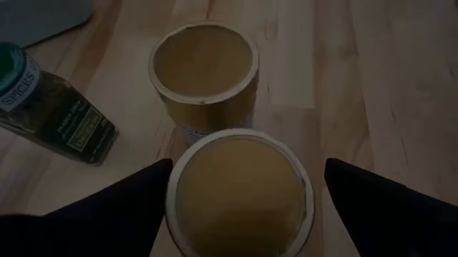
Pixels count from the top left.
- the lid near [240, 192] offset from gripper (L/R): 0.006 m left
